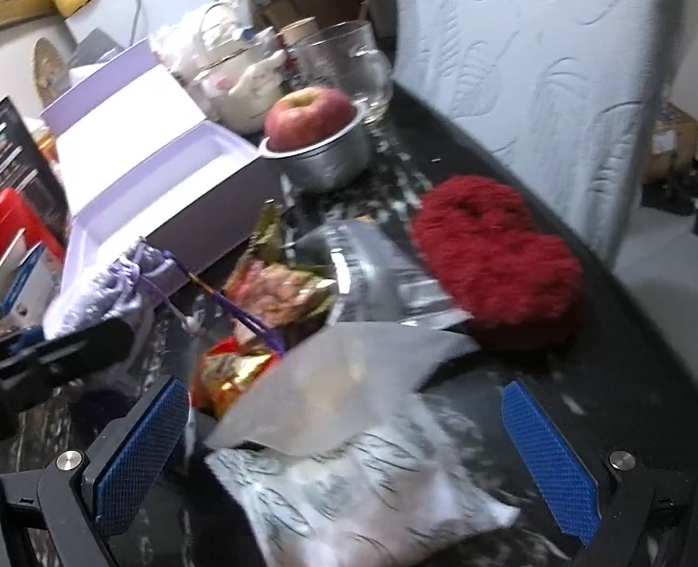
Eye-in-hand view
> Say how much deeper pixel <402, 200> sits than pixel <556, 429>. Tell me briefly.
The difference in camera distance, pixel <402, 200> minus pixel <556, 429>, is 0.212 m.
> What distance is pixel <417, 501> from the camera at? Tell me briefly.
Pixel <417, 501> sits 0.115 m from the camera.
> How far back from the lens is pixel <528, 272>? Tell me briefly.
The estimated depth of pixel <528, 272> from the camera is 0.156 m.
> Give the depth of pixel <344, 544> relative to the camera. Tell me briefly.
Relative to the camera, pixel <344, 544> sits at a depth of 0.109 m.
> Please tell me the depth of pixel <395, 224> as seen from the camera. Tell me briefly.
Measured from the camera, pixel <395, 224> is 0.274 m away.
